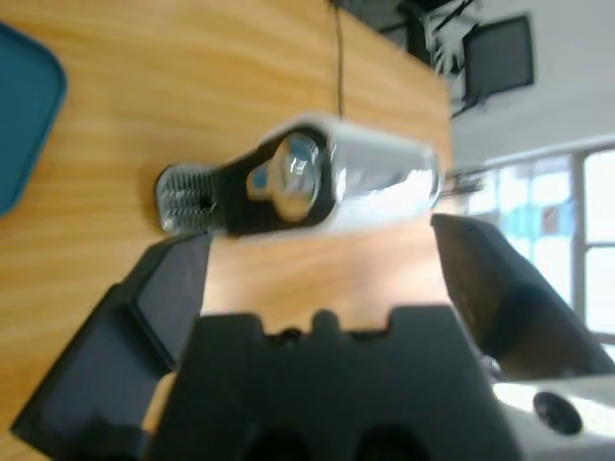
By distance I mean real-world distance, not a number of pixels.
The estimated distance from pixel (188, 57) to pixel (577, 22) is 2.720 meters.
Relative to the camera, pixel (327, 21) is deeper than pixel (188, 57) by 0.175 meters.
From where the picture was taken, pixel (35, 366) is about 0.250 meters away.
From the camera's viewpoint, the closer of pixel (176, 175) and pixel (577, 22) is pixel (176, 175).
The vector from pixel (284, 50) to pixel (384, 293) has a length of 0.520 meters.
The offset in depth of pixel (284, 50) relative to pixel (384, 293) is -0.216 meters.
